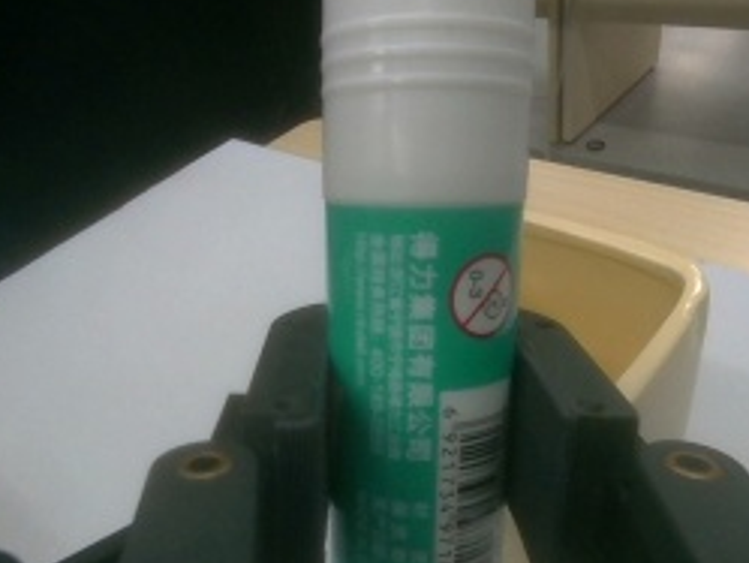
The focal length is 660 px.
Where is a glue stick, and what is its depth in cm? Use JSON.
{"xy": [428, 19], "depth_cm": 7.2}
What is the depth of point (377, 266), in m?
0.08
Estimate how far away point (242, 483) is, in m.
0.06
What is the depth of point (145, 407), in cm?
34.2
